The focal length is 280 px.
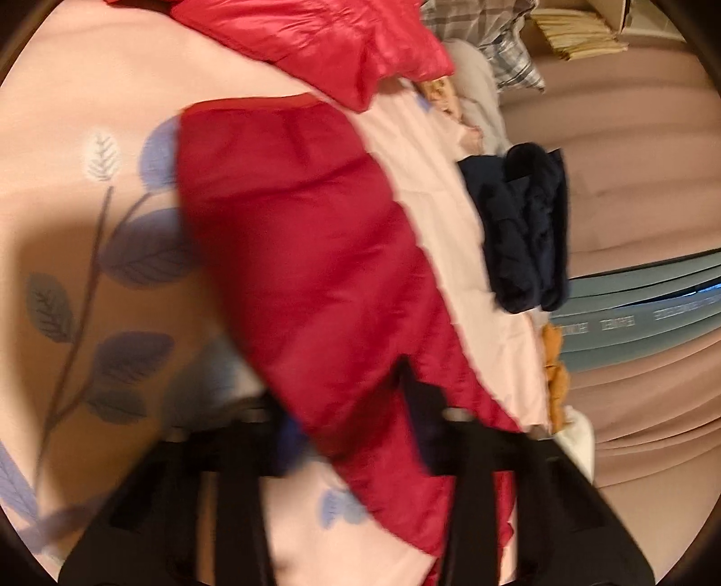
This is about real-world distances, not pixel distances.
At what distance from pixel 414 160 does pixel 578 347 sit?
127.9 cm

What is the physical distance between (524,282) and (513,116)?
105.2 cm

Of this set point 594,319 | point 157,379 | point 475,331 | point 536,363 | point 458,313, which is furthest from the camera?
point 594,319

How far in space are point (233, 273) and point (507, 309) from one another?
470 millimetres

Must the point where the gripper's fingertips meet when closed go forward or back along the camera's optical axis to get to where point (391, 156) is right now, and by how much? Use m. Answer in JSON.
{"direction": "forward", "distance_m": 0.093}

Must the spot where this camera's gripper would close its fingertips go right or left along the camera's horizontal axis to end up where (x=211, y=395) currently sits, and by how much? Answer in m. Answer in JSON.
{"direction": "left", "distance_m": 0.049}

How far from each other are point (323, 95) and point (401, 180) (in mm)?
102

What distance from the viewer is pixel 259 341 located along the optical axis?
0.087 m

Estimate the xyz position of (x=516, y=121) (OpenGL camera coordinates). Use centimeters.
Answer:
(72.7, 78.8, -94.1)

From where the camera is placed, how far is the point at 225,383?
0.085 m

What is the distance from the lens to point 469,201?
40.2 centimetres

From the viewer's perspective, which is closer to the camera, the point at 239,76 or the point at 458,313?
the point at 239,76

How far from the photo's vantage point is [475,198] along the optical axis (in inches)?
16.68

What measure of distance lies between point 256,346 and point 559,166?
530 millimetres

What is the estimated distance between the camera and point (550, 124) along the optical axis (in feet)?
2.784

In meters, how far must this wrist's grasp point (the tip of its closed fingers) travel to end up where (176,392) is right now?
0.083

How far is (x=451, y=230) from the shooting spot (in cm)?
30.4

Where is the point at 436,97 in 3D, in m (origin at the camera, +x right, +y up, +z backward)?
(0.131, 0.327, -0.367)

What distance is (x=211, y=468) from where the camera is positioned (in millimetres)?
60

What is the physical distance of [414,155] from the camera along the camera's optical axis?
26.8cm

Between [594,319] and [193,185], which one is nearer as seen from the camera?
[193,185]

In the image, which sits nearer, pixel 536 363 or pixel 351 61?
pixel 351 61

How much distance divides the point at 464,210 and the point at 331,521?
0.391 meters

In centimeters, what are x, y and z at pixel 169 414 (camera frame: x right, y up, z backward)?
(-6.0, -3.9, -6.8)

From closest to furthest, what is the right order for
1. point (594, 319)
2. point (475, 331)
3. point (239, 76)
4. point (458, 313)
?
1. point (239, 76)
2. point (458, 313)
3. point (475, 331)
4. point (594, 319)

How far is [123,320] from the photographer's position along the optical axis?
0.061 meters

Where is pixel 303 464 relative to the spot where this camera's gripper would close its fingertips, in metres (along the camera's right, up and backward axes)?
(-0.023, -0.037, 0.031)
